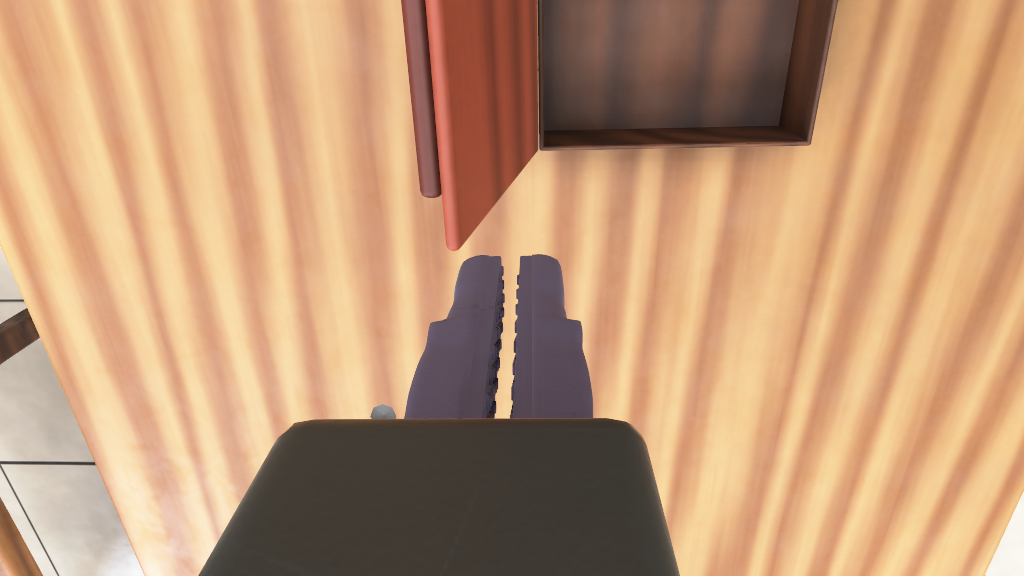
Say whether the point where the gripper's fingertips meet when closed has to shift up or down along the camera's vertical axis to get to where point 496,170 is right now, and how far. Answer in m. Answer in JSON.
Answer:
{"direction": "up", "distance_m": 0.050}

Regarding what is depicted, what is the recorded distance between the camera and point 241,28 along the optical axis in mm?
383

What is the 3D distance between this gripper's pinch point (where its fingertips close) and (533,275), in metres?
0.019

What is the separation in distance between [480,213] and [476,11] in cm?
7.4

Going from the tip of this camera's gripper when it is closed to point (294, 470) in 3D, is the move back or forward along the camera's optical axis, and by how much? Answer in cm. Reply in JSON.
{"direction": "back", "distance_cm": 12.4}

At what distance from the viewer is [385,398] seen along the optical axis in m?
0.507

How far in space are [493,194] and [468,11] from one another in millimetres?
76

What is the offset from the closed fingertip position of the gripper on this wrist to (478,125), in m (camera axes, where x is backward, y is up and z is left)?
(-0.060, 0.061, 0.013)

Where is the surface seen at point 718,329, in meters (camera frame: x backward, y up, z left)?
(-0.463, -0.032, -0.161)

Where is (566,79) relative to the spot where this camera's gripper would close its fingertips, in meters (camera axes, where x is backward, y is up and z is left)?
(-0.216, 0.133, -0.035)

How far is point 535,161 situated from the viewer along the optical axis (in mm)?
412

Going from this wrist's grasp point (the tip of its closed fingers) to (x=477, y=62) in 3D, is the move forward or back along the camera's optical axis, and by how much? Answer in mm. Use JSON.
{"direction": "forward", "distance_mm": 53}

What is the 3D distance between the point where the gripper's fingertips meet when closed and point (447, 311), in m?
0.303

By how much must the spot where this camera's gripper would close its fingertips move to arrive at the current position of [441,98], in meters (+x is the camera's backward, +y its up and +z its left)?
(-0.025, 0.060, 0.023)

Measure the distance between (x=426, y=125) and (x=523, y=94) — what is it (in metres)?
0.118

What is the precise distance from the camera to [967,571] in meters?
0.564

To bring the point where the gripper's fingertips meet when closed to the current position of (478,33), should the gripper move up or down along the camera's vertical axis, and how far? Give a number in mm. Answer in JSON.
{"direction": "up", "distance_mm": 93}

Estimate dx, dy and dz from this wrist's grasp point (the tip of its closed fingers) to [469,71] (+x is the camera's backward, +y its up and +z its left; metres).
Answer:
(-0.044, 0.076, 0.015)

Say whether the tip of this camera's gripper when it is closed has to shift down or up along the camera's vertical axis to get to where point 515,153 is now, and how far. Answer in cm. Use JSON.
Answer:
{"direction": "up", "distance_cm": 6.5}

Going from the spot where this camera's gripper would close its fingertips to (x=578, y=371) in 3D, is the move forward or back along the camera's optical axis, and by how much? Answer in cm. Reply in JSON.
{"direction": "back", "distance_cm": 5.7}
